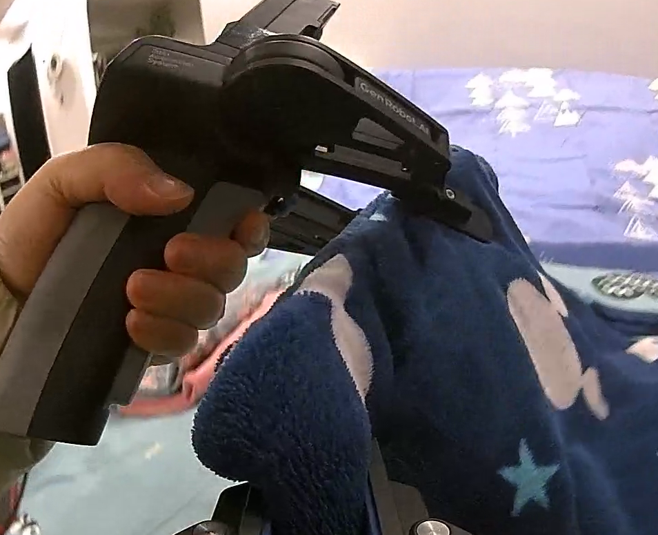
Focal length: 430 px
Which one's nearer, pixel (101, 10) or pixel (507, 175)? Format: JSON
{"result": "pixel (507, 175)"}

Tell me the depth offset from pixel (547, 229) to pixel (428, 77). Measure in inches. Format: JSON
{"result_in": 19.7}

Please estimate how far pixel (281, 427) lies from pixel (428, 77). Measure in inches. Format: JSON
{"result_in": 53.7}

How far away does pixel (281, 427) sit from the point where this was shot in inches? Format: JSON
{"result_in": 3.3}

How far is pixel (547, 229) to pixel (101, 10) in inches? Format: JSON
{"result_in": 135.2}

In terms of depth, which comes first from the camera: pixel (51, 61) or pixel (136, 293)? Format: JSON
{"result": "pixel (136, 293)"}

